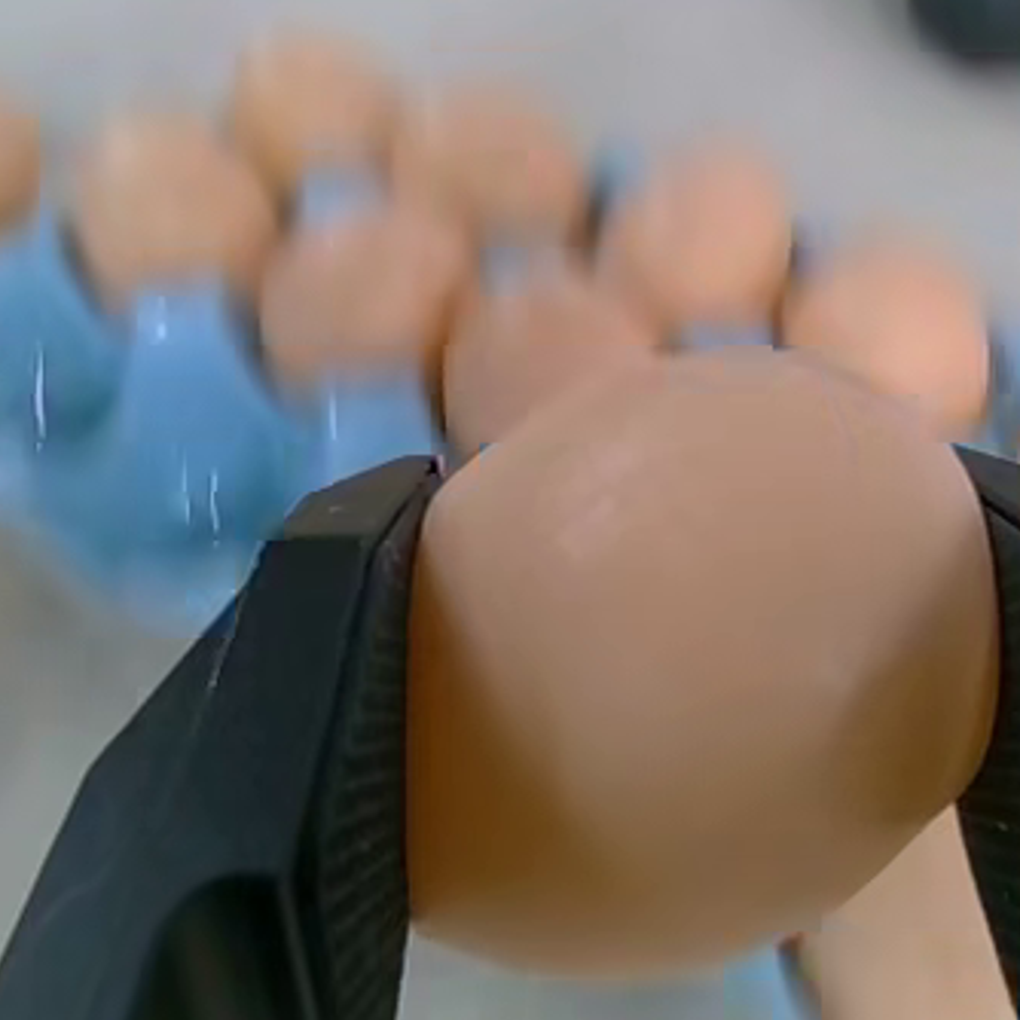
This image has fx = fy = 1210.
### Is the smooth tan-orange egg near (169, 203) more than 0.02m wide, edge to edge? Return a boolean.
True

### How far does the smooth tan-orange egg near (169, 203) lie from the point of view of this shot in metres?
The distance from the camera to the smooth tan-orange egg near (169, 203) is 0.241m.

